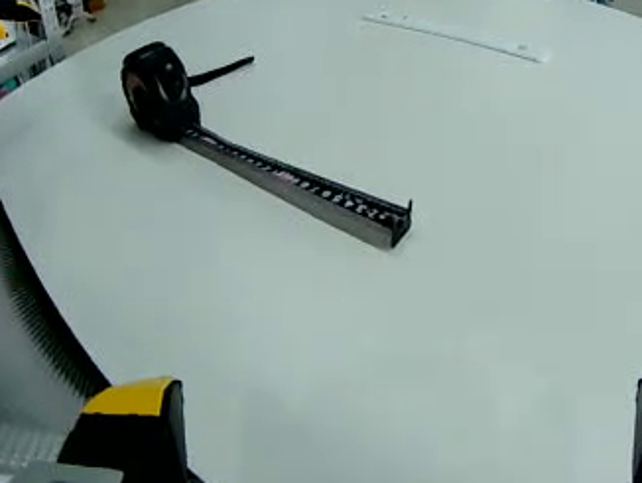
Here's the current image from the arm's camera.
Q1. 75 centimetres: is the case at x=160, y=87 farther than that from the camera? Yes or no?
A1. no

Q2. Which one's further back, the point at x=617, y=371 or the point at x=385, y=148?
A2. the point at x=385, y=148

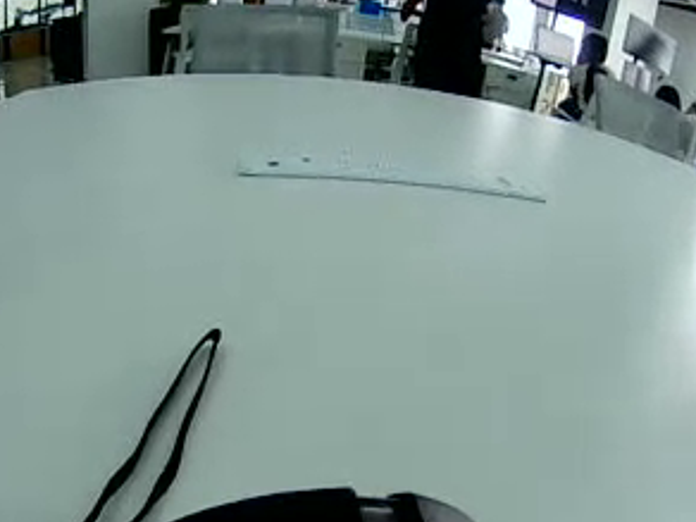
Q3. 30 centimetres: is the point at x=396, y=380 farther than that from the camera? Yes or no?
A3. no

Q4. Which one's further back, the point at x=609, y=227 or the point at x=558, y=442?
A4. the point at x=609, y=227

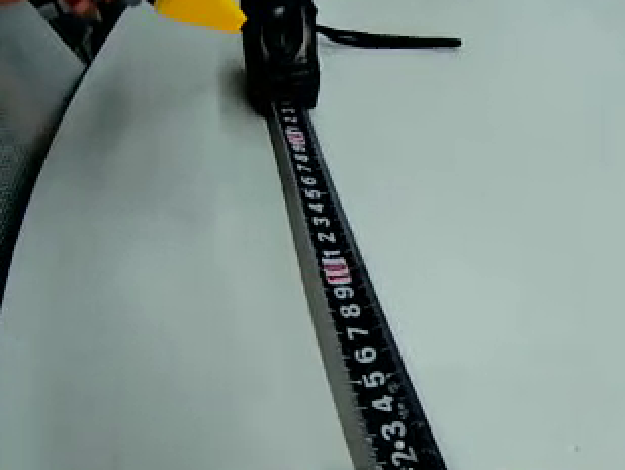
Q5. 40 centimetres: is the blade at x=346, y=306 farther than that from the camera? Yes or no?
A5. no

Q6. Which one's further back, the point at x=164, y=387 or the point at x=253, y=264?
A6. the point at x=253, y=264

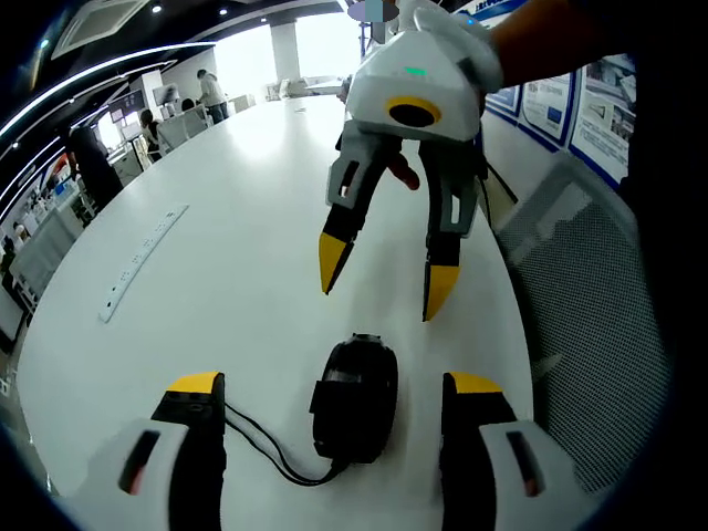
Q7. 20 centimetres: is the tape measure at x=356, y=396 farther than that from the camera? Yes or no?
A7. no

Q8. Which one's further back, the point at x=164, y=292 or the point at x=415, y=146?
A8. the point at x=415, y=146

